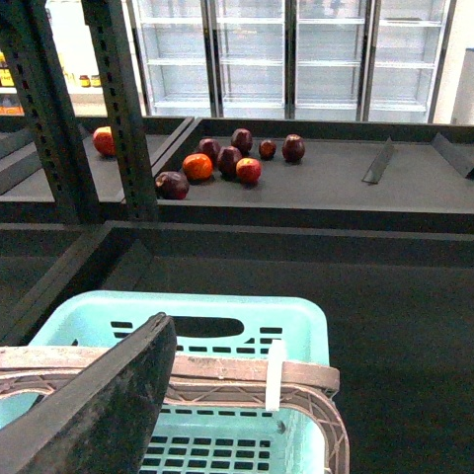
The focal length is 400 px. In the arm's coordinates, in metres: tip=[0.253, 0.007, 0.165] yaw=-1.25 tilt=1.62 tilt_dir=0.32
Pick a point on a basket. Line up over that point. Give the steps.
Basket: at (203, 439)
Spot straight below the gripper: below the picture
Offset right in the picture ≈ -0.112 m
Offset up in the picture ≈ 0.231 m
Picture right, in the arm's axes = (cos(yaw), sin(yaw)) = (cos(-1.25), sin(-1.25)) = (0.315, -0.949)
Picture up, in the arm's axes = (-sin(yaw), cos(yaw)) = (0.949, 0.315)
Move = offset right * picture right + offset up * picture up = -0.112 * (0.315, -0.949) + 0.231 * (0.949, 0.315) = (0.184, 0.179) m
New position = tip + move = (0.253, 0.007) + (0.184, 0.179) = (0.437, 0.186) m
Length of the move = sqrt(0.184^2 + 0.179^2) = 0.257 m
Lined up before the move (within 0.02 m)? 0.257 >= 0.02, so no
